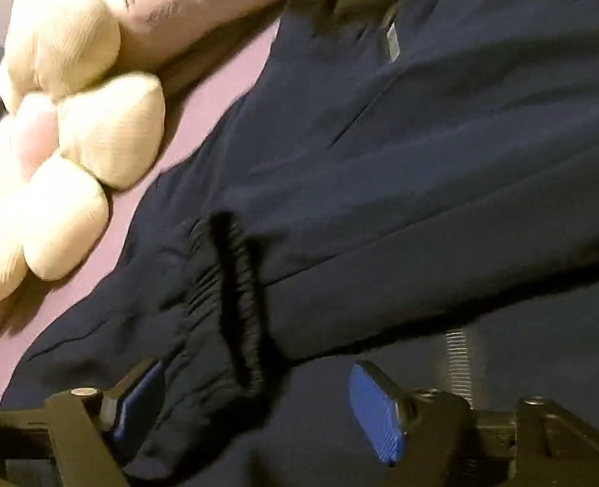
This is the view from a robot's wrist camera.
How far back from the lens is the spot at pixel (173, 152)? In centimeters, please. 54.0 centimeters
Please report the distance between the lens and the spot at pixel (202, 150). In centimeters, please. 36.2 centimeters
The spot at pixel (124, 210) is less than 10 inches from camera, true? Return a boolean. False
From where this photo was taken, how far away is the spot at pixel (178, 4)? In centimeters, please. 52.5 centimeters
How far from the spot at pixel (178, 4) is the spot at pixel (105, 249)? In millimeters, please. 310 millimeters
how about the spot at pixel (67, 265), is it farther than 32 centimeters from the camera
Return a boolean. True
